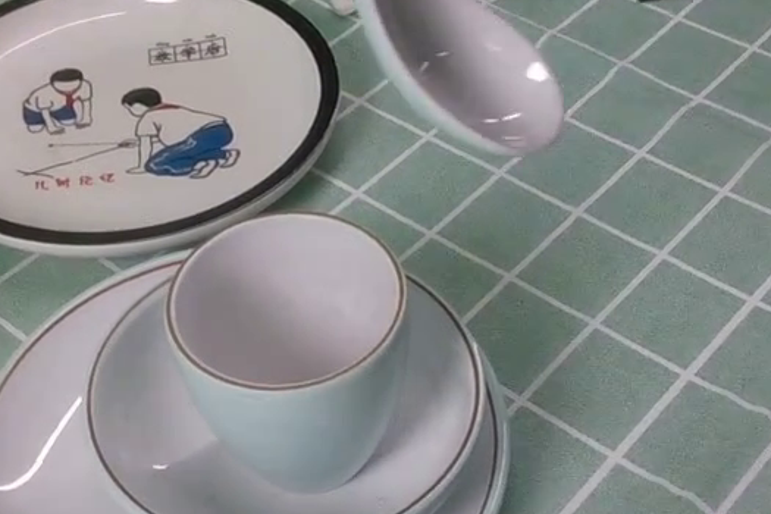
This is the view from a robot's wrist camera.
Q: Would a 16 cm slot accommodate the cup located at [285, 300] widthwise? Answer yes or no.
A: yes
Q: distance from camera to the cup located at [285, 300]? [centimeters] No need to be exact. Leave out the unit.
A: 42
Q: If you measured from the camera, would the spoon located at [461, 65] or the cartoon plate be closer?
A: spoon
Q: How far is the spoon located at [461, 65] from the cartoon plate located at [115, 116]? [centimeters] No need to be exact. Leave out the unit.
A: 29
